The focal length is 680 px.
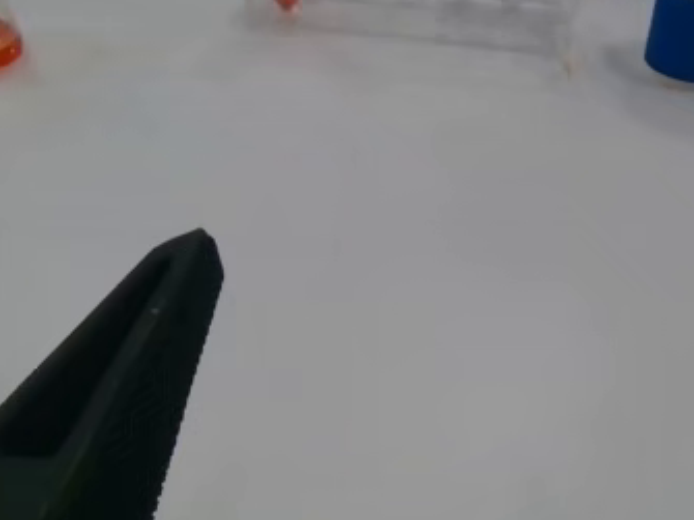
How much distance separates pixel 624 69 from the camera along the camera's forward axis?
490 mm

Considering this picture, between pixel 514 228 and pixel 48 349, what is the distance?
0.740ft

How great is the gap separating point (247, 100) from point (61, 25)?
0.169 metres

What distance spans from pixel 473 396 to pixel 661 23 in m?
0.338

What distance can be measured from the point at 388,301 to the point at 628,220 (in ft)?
0.488

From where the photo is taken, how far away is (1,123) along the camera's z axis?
414 mm

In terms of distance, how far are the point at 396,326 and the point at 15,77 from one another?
0.313 m

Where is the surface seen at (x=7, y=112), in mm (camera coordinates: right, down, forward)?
(-198, -86, 424)

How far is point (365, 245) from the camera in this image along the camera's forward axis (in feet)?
1.115

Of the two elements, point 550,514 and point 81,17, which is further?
point 81,17

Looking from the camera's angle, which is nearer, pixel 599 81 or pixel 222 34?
pixel 599 81

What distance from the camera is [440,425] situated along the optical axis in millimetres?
260

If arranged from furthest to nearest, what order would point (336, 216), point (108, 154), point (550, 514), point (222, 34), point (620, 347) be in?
point (222, 34)
point (108, 154)
point (336, 216)
point (620, 347)
point (550, 514)

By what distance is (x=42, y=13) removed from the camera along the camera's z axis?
0.526 meters

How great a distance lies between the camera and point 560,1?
49.0cm

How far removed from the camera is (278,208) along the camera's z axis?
0.361m

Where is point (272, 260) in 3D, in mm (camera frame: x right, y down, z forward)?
(-35, 0, 332)

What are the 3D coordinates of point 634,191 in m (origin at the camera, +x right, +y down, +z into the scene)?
(0.168, -0.040, 0.376)

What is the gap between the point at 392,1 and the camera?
49.5cm

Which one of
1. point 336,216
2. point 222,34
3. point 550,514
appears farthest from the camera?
point 222,34

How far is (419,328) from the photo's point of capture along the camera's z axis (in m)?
0.299

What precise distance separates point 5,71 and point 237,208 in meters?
0.210

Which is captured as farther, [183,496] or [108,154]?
[108,154]
